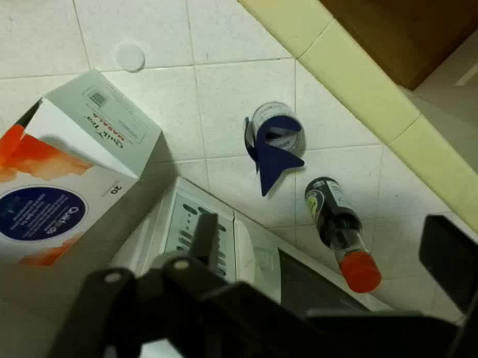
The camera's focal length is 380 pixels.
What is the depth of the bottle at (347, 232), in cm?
39.8
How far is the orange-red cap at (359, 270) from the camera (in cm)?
34.4
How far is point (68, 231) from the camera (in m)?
0.344
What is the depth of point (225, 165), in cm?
47.6
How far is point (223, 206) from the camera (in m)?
0.465
